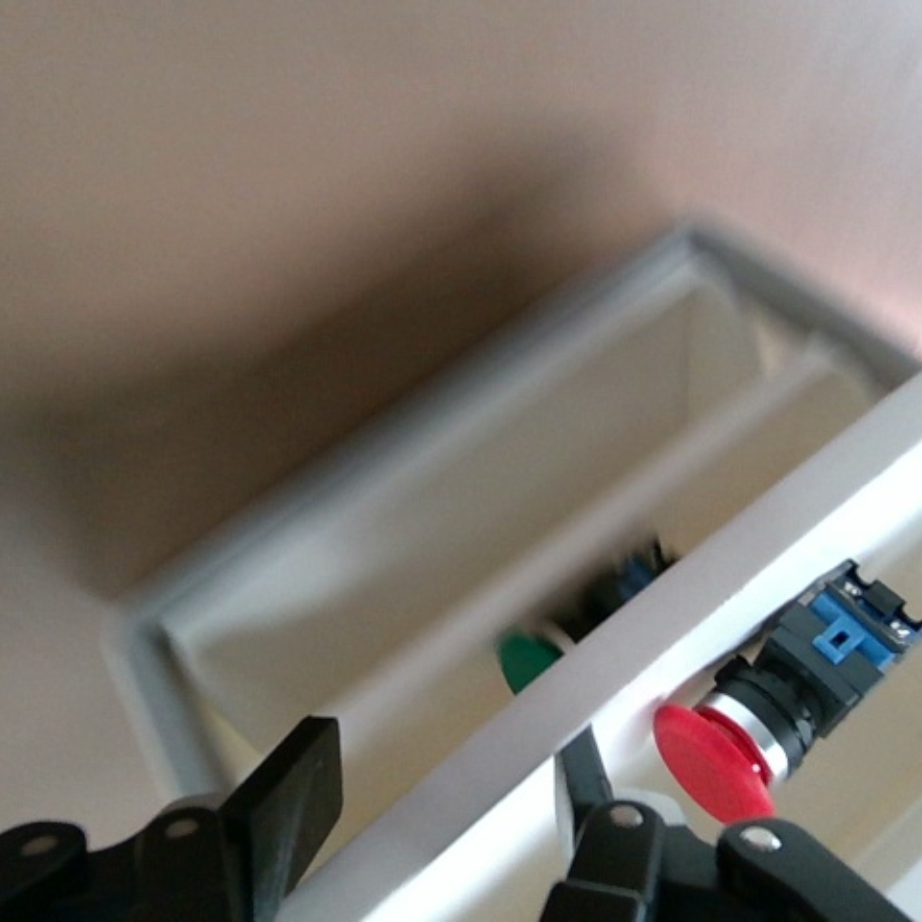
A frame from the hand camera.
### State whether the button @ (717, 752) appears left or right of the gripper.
right

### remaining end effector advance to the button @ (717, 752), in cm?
1.4 cm

